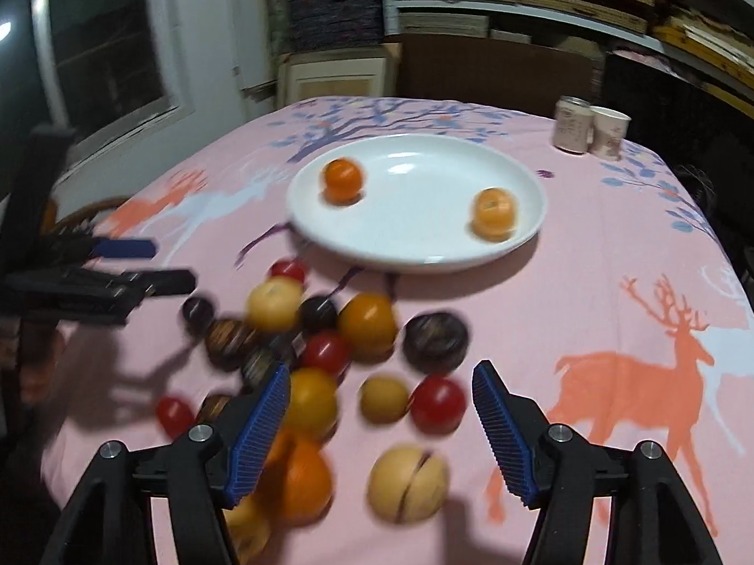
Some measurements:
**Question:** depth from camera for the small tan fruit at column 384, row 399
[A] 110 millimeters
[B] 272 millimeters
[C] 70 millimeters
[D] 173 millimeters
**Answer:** D

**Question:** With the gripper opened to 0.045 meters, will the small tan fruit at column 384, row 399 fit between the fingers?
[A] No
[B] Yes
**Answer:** B

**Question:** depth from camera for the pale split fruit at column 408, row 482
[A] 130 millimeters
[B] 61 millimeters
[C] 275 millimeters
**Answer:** A

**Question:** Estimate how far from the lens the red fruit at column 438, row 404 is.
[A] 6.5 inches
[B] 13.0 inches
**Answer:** A

